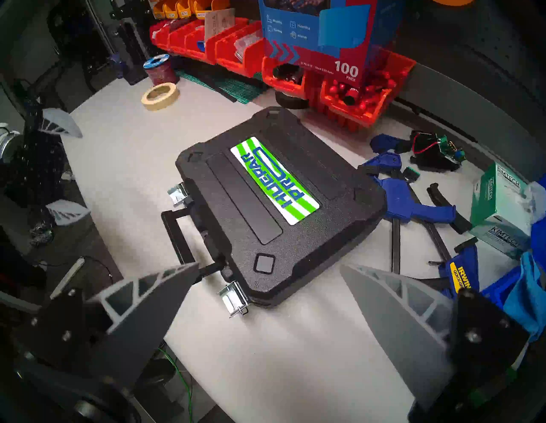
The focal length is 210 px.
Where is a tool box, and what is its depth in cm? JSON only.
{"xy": [277, 206], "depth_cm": 25.2}
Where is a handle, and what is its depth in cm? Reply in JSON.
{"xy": [169, 216], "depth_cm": 29.6}
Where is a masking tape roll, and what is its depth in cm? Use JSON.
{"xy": [160, 96], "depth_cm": 61.3}
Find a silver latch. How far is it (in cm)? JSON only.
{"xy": [232, 296], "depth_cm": 26.2}
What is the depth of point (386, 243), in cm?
32.3
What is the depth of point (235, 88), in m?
0.58
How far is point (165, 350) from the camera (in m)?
0.89
